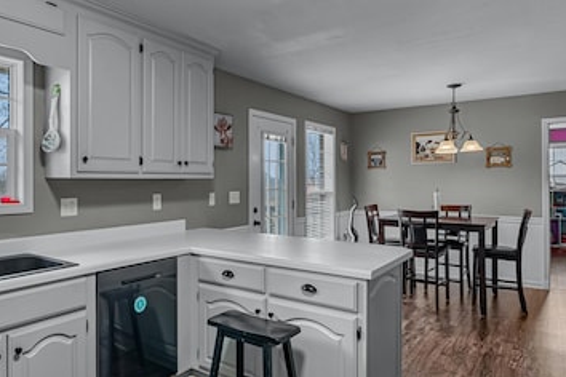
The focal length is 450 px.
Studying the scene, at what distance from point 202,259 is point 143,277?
41 centimetres

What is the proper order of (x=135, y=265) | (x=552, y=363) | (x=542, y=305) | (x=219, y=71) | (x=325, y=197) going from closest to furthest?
(x=135, y=265)
(x=552, y=363)
(x=219, y=71)
(x=542, y=305)
(x=325, y=197)

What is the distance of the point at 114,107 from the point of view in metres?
2.59

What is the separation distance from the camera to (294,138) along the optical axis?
5263 millimetres

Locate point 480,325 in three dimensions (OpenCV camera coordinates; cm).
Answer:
(164, 116, 416)

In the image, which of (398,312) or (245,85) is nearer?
(398,312)

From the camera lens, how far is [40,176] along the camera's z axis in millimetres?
2427

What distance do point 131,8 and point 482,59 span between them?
9.91 ft

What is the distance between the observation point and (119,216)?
2944 mm

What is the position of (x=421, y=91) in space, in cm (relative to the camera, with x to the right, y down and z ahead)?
(155, -114, 547)

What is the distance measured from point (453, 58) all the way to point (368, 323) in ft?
9.04

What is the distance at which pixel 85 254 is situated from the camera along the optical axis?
2.32 m

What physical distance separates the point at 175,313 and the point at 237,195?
1861 millimetres

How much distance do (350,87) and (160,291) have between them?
342cm

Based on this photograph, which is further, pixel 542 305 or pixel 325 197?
pixel 325 197

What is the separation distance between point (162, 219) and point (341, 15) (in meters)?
1.91

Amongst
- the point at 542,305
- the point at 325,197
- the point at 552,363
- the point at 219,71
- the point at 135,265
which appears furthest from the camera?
the point at 325,197

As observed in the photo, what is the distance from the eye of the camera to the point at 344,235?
663 cm

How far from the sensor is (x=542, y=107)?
578 cm

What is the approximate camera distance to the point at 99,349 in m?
2.09

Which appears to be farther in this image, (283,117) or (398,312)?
(283,117)

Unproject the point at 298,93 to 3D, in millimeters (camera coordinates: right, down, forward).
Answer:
(142, -1114, 5248)

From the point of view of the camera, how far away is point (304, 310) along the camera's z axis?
7.44ft
